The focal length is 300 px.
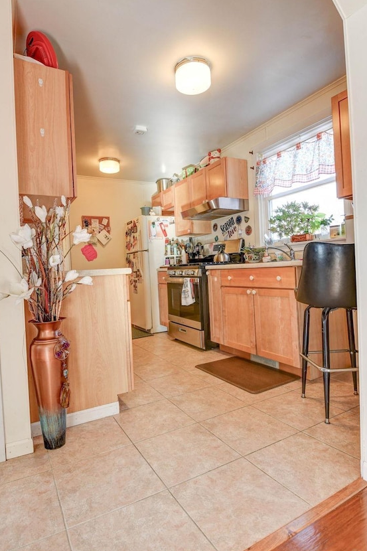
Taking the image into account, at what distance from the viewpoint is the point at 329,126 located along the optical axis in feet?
8.88

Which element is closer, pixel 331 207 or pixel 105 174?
pixel 331 207

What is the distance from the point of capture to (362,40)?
116cm

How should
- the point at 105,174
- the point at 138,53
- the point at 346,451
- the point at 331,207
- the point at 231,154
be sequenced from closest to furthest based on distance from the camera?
1. the point at 346,451
2. the point at 138,53
3. the point at 331,207
4. the point at 231,154
5. the point at 105,174

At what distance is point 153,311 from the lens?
171 inches

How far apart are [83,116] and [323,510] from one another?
336 cm

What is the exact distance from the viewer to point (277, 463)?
1375mm

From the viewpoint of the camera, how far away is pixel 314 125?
9.19 feet

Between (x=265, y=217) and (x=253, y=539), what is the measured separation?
9.54 ft

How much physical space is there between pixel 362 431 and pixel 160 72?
2646mm

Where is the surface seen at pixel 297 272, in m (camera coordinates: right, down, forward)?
(0.84, -0.02, 2.26)

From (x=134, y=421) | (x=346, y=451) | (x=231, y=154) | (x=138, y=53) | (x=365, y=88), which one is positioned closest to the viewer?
(x=365, y=88)

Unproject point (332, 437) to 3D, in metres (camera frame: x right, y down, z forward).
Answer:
(0.74, 0.81, 1.56)

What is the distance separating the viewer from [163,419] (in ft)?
5.97

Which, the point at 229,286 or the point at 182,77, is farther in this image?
the point at 229,286

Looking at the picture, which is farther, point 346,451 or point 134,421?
point 134,421

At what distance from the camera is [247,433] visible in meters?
1.63

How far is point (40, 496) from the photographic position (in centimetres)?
122

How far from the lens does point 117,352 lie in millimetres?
1899

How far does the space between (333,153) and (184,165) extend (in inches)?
92.9

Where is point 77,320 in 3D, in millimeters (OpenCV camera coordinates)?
(-618, 264, 1769)

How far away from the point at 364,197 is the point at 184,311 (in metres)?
2.56

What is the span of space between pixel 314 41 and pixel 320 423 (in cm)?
248
